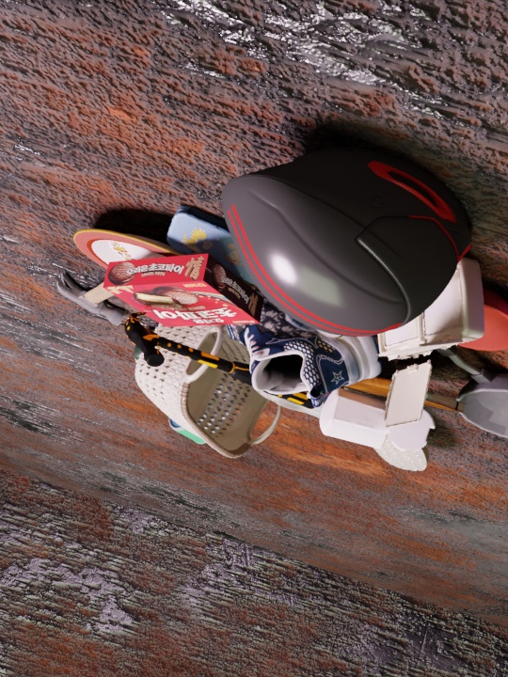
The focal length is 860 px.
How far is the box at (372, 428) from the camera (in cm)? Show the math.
Edge pixels: (321, 407), (427, 435)
Physical size across the view ≈ 16.7 cm
Size in pixels = √((427 - 321)² + (435 - 407)²) = 110 px
Distance from the camera = focal length · physical size / size in pixels = 860 · 16.7 / 110 = 130.6 cm
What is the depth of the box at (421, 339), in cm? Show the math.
Edge pixels: (476, 261), (386, 422)
Physical size across the view ≈ 20.9 cm
Size in pixels = √((476 - 386)² + (422 - 261)²) = 184 px
Distance from the camera = focal length · physical size / size in pixels = 860 · 20.9 / 184 = 97.7 cm
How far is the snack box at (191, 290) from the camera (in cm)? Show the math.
Edge pixels: (110, 292), (252, 288)
Physical size across the view ≈ 18.2 cm
Size in pixels = √((252 - 110)² + (292 - 288)²) = 142 px
Distance from the camera = focal length · physical size / size in pixels = 860 · 18.2 / 142 = 110.2 cm
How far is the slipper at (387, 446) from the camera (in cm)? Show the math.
Edge pixels: (341, 392), (427, 434)
Physical size across the view ≈ 16.0 cm
Size in pixels = √((427 - 341)² + (434 - 392)²) = 96 px
Distance from the camera = focal length · physical size / size in pixels = 860 · 16.0 / 96 = 143.3 cm
